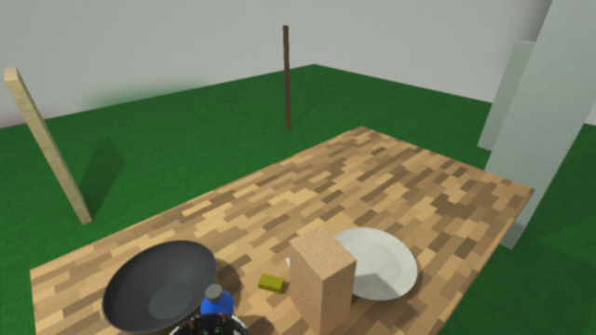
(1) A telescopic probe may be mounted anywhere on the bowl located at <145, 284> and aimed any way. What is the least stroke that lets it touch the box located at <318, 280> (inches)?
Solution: 6 inches
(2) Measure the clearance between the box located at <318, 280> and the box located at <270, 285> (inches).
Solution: 1 inch
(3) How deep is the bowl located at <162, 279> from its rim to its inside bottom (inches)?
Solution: 3 inches
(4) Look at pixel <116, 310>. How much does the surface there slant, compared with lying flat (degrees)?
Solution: 51°
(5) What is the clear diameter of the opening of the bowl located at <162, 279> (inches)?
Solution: 9 inches
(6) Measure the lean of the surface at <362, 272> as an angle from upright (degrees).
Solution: 90°
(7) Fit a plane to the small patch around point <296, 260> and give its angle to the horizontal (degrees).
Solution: 90°
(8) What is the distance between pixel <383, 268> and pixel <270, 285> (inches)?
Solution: 11 inches
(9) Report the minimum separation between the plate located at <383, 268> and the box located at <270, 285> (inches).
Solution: 4 inches
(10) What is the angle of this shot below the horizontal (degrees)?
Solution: 32°
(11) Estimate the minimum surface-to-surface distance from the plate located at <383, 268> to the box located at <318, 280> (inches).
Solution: 1 inch
